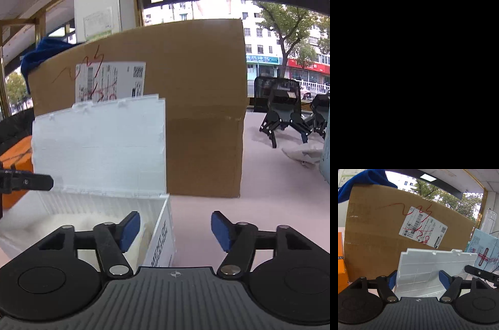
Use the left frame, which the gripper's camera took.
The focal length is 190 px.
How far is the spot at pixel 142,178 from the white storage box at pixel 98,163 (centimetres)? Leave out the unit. 5
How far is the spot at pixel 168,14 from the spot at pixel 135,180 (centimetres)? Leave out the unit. 389
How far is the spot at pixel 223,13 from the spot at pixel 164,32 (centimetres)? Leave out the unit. 373
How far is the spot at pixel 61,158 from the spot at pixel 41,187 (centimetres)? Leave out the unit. 6
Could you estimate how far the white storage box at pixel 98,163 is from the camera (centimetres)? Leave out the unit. 19
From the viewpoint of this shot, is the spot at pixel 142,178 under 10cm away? nope
